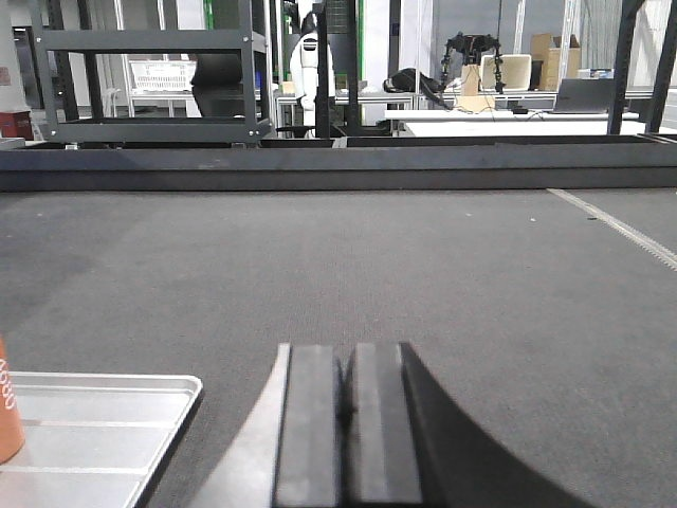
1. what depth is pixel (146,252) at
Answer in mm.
Roughly 692 mm
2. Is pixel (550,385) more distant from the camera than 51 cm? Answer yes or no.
No
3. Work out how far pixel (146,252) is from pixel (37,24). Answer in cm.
Roughly 120.0 cm
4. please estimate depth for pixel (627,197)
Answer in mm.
Roughly 933 mm
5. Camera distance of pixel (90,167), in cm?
Roughly 100.0 cm
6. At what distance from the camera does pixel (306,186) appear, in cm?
Roughly 100.3 cm
